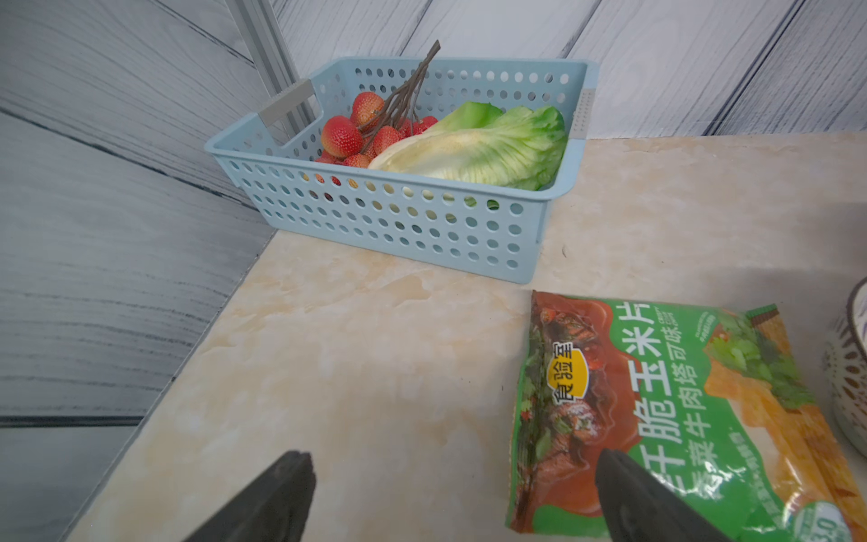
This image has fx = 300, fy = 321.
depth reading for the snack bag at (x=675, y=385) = 14.2 centimeters
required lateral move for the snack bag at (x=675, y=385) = right
